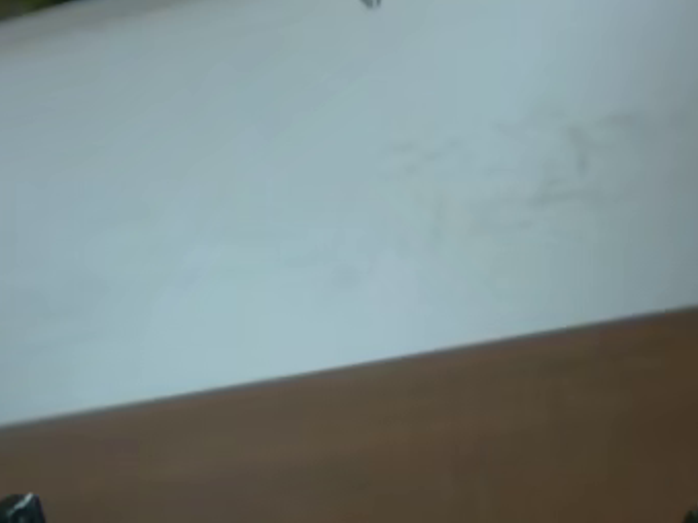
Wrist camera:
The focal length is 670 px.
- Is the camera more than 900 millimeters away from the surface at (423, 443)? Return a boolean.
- False
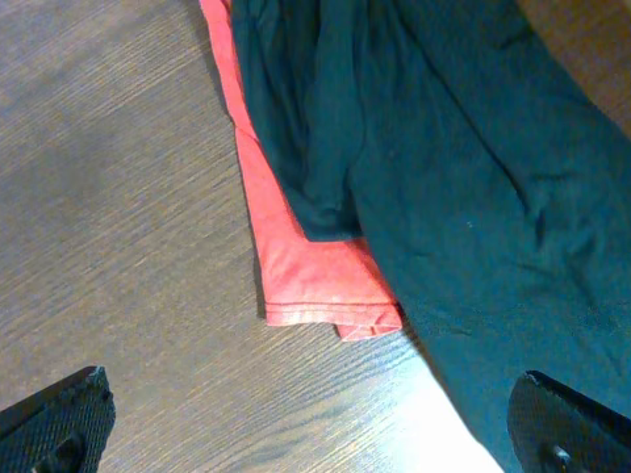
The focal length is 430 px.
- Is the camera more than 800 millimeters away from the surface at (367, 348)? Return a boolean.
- False
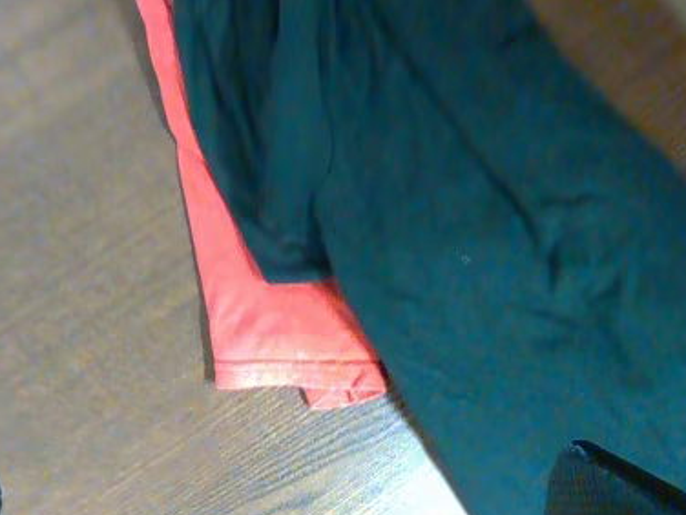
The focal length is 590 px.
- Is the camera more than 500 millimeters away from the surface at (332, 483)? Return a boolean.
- False
